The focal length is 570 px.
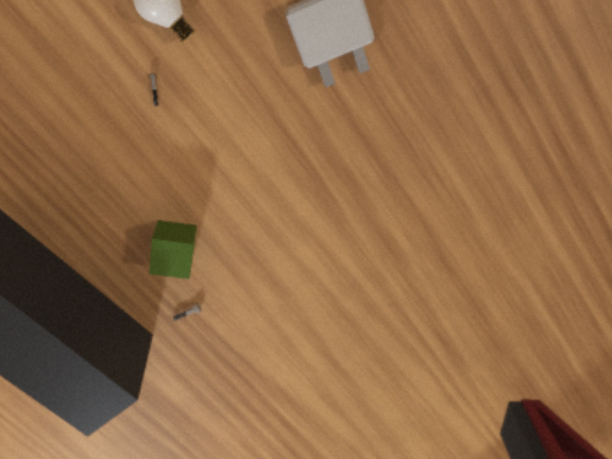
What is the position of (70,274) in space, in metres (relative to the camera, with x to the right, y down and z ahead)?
(-0.170, 0.033, 0.401)

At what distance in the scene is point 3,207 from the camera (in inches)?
14.98

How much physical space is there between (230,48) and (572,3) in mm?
204

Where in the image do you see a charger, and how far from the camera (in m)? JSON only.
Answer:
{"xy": [332, 28], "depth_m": 0.329}

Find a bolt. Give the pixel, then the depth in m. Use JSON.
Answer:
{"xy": [154, 87], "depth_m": 0.349}

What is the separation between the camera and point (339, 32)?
331 millimetres

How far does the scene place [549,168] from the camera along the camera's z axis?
40.5cm

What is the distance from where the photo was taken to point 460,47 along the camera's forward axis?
1.183 ft

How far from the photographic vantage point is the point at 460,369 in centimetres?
48.4

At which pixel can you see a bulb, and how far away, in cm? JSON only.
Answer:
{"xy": [161, 5], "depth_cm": 30.8}

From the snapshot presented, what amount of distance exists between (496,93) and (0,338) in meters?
0.35

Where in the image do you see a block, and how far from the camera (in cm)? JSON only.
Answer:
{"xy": [34, 322], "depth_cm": 34.3}

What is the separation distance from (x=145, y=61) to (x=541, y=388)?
40.7cm

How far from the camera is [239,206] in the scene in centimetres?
39.7

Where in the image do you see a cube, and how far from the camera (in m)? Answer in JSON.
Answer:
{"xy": [172, 249], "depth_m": 0.376}

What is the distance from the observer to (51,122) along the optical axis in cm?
35.6

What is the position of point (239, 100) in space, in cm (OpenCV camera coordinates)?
(-4.3, -8.2, 36.2)

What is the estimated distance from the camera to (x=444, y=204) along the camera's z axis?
411mm
